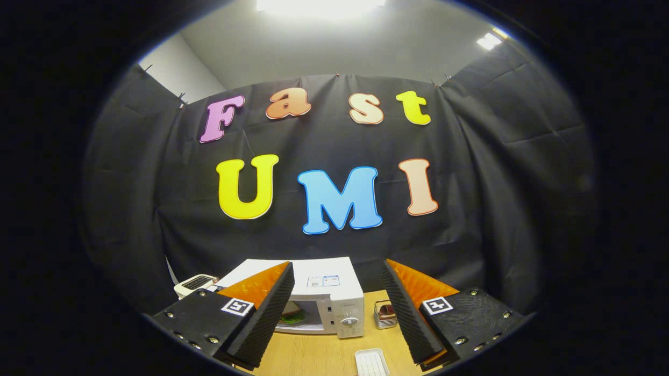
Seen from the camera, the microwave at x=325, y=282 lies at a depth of 16 inches.
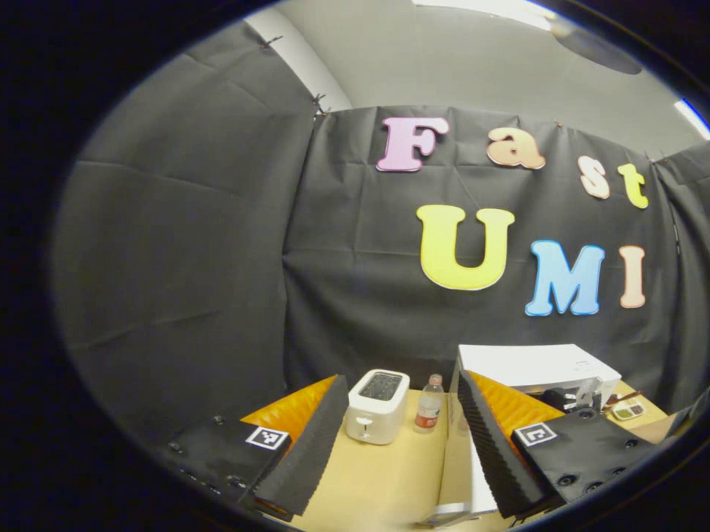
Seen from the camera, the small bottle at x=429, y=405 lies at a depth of 19 inches.
